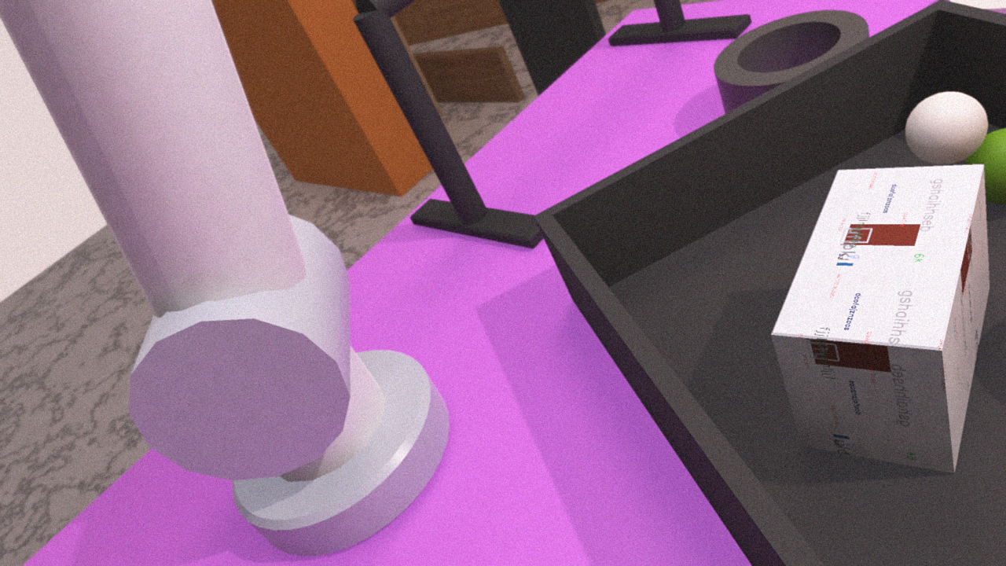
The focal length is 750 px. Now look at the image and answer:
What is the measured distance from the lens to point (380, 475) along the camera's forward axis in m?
0.422

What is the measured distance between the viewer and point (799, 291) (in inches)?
13.12

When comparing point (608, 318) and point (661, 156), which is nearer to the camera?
point (608, 318)

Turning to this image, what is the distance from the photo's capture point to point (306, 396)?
1.262 ft

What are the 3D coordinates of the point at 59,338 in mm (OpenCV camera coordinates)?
(-1919, 240, 3255)

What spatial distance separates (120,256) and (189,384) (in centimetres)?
380.2

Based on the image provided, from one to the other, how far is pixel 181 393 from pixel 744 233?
357mm

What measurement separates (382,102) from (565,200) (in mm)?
2458

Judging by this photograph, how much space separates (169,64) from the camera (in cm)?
31.2

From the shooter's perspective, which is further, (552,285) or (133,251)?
(552,285)

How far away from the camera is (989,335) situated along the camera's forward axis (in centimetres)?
37.0

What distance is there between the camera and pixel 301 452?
404 millimetres

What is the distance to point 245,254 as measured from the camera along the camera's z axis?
36.3 centimetres

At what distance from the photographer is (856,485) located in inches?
13.33

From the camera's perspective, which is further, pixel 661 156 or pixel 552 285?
pixel 552 285

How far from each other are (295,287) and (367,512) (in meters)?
0.134

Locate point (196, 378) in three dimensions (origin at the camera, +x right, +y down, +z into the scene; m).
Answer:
(-0.150, 0.047, 0.367)
